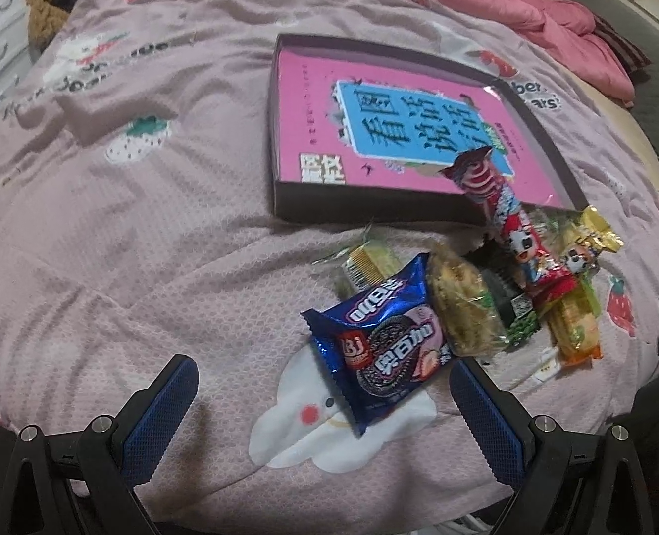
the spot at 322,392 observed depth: 14.7 centimeters
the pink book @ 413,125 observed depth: 25.2 centimeters
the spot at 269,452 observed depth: 13.1 centimeters
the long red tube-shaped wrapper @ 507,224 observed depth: 15.9 centimeters
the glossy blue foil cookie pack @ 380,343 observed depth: 13.8 centimeters
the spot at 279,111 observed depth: 22.6 centimeters
